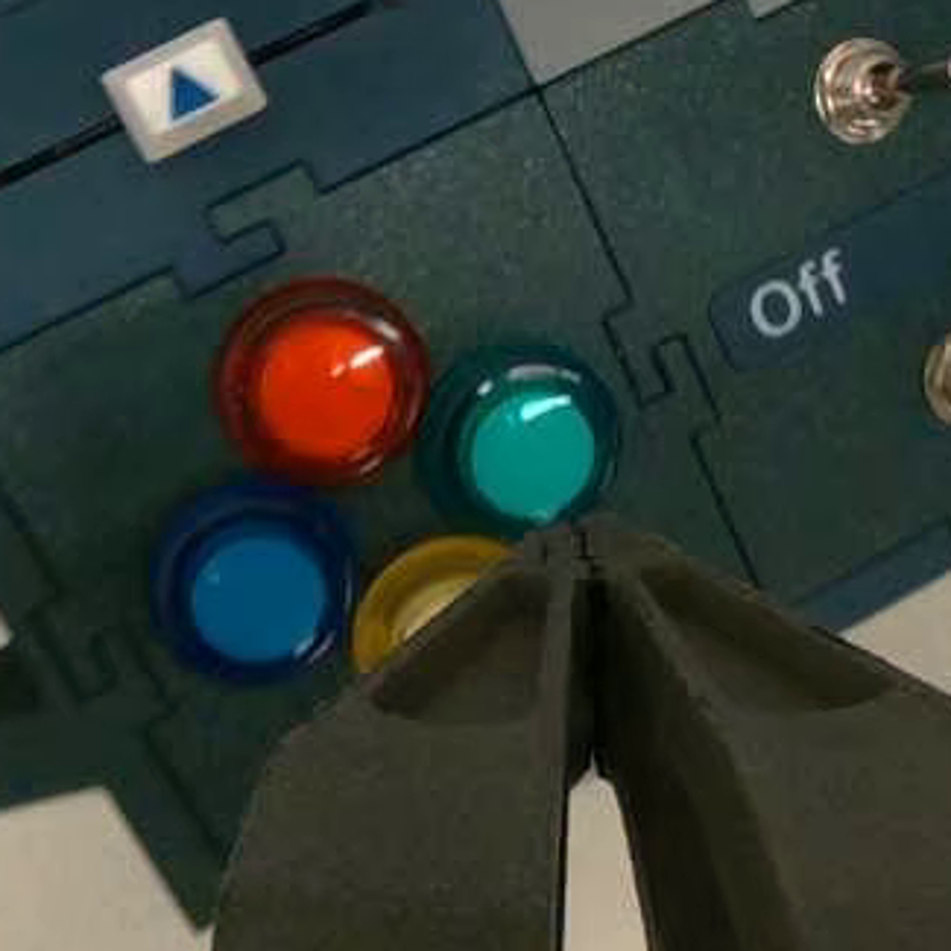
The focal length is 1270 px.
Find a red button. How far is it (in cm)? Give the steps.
Position in the image: (323, 346)
Endpoints: (288, 478), (353, 284)
Apparent size = √((353 - 288)² + (478 - 284)²) = 205 px
Actual size ≈ 3.1 cm
Depth = focal length × actual size / apparent size = 1270 × 3.1 / 205 = 19.2 cm
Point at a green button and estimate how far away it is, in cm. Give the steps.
Position in the image: (531, 434)
Endpoints: (466, 455), (598, 455)
Apparent size = 598 - 466 = 132 px
Actual size ≈ 2.1 cm
Depth = focal length × actual size / apparent size = 1270 × 2.1 / 132 = 20.2 cm
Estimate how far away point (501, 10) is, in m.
0.19
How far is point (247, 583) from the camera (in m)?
0.19
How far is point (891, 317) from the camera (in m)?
0.21
